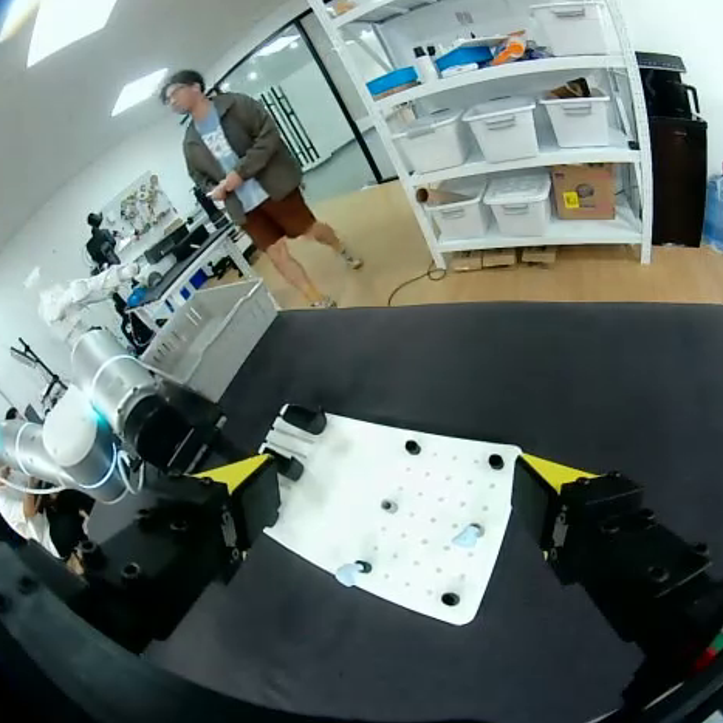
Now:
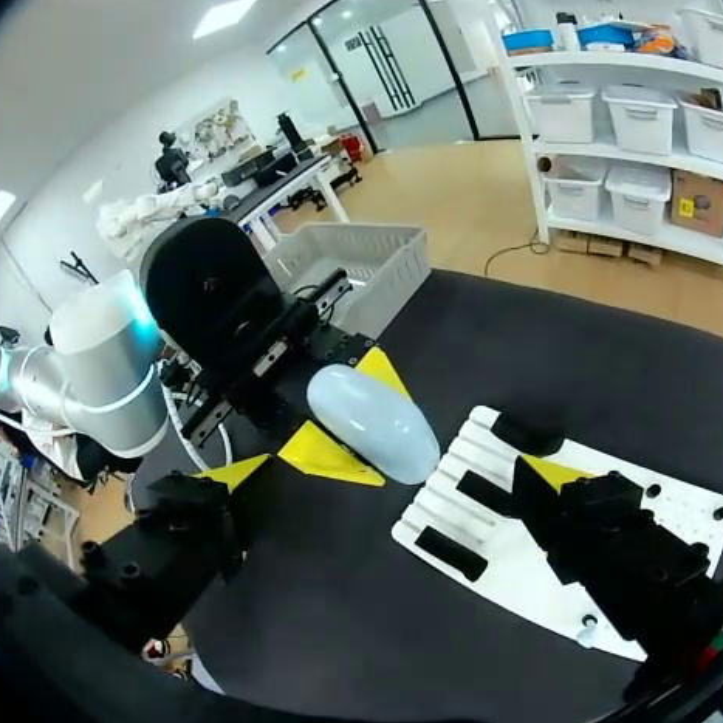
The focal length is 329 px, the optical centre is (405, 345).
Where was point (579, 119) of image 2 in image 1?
[446, 145]
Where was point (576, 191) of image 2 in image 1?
[458, 212]
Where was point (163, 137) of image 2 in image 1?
[91, 218]
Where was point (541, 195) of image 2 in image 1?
[427, 225]
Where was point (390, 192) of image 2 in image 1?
[303, 248]
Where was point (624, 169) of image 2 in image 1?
[503, 180]
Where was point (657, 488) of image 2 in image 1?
[413, 445]
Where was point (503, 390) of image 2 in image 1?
[307, 391]
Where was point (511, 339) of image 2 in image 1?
[319, 352]
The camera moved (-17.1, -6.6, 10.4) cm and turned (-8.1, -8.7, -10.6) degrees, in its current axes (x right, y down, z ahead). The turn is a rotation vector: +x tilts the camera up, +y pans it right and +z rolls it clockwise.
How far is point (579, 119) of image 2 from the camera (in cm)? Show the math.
Same point in image 1: (446, 145)
Lens distortion: too large to triangulate
Estimated depth ≈ 94.0 cm
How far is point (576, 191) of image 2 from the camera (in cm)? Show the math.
Same point in image 1: (458, 212)
Lens distortion: too large to triangulate
Estimated depth ≈ 125.2 cm
